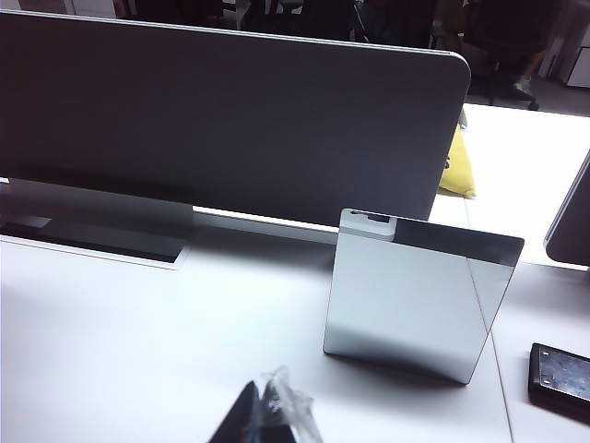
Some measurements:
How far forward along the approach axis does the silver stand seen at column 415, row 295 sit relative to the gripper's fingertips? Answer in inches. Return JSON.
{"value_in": 12.9}
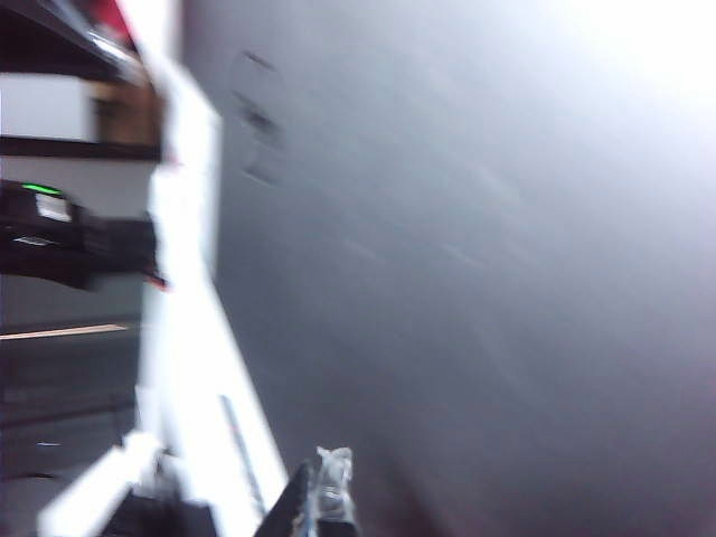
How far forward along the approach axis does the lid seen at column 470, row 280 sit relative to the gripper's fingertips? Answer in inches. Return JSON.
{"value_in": 1.8}
